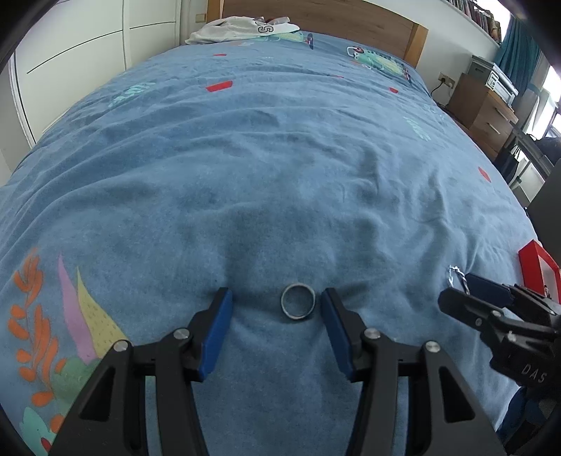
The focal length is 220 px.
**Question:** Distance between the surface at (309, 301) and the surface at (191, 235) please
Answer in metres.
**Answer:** About 0.077 m apart.

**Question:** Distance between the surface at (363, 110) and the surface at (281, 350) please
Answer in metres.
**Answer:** About 0.330 m apart.

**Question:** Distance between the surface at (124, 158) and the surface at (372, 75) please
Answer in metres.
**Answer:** About 0.800 m apart.

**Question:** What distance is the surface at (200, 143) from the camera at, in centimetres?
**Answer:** Roughly 16.4 cm.

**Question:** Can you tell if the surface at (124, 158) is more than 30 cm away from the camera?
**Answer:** No

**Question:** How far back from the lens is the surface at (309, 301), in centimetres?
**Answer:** Somewhere near 11.1 cm.

